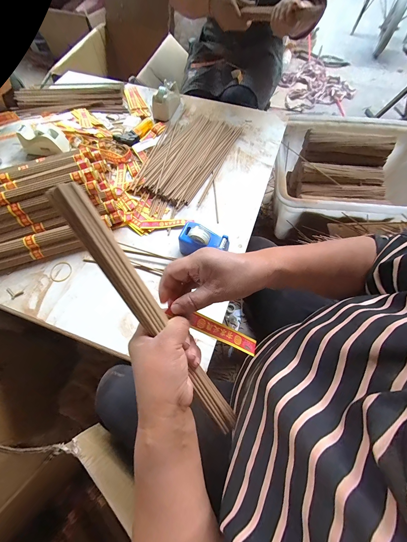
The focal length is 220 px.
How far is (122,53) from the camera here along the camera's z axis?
106.2 centimetres

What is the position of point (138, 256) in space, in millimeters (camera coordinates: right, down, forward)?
(-140, -31, 482)

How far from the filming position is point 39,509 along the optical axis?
55.4 centimetres

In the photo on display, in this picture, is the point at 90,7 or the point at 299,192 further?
the point at 90,7

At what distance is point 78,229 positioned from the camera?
7.85 inches

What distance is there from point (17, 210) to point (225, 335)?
471mm

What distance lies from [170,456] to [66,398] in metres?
0.622

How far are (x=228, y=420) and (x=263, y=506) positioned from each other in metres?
0.101

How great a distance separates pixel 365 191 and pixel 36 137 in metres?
1.084

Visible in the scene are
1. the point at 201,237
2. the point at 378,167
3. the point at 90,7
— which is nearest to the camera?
the point at 201,237

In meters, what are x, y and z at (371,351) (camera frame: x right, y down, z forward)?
(0.133, 0.064, 0.177)

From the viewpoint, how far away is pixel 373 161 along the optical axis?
0.852m

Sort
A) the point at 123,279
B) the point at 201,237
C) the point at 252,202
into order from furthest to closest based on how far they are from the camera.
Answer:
the point at 252,202 > the point at 201,237 > the point at 123,279

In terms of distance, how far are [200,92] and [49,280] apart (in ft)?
2.427

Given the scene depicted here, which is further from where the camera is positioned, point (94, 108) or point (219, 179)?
point (94, 108)

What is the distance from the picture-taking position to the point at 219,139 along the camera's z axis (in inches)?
24.35

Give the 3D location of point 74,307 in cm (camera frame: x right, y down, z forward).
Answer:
(-25.0, 7.1, 43.5)

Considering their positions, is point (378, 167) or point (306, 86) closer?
point (378, 167)

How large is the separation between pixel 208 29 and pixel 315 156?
642mm

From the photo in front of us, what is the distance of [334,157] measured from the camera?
0.866m

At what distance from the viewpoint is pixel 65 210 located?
0.192m

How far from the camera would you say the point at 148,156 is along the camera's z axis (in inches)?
23.60

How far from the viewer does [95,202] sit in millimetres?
478
